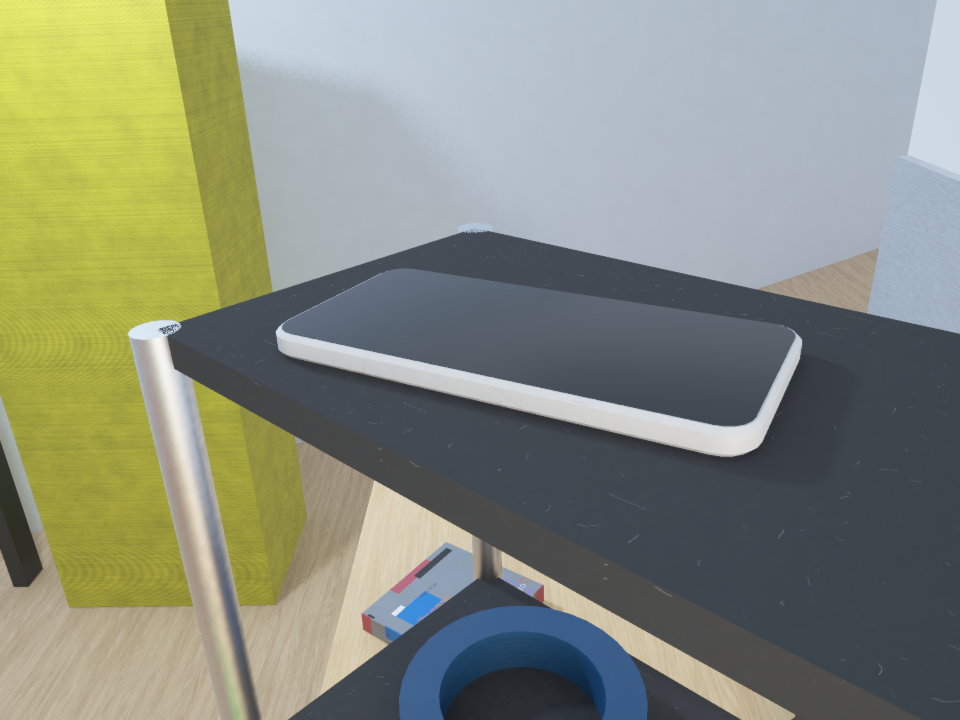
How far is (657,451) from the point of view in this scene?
0.193m

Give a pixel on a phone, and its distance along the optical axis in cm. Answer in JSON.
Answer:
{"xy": [559, 355], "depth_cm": 22.7}

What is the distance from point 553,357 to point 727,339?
5.3 centimetres

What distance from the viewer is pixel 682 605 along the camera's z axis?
0.483ft

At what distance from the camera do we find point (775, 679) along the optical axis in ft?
0.453

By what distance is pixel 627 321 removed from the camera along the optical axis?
0.248 meters

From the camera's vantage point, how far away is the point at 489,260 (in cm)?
33.7

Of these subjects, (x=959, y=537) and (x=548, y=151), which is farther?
(x=548, y=151)

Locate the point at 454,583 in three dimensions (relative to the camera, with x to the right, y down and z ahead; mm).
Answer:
(-25, 217, 765)

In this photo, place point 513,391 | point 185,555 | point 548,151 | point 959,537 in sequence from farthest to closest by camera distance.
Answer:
point 548,151 → point 185,555 → point 513,391 → point 959,537

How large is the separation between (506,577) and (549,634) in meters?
0.385

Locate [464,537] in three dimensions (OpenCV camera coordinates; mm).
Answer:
(-17, 194, 863)

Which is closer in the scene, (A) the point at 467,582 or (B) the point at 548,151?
(A) the point at 467,582

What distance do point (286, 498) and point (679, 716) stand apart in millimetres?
1982

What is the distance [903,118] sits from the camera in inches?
174.90

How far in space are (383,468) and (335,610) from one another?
2017 millimetres

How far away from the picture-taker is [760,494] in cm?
17.6

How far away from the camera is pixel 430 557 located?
801 mm
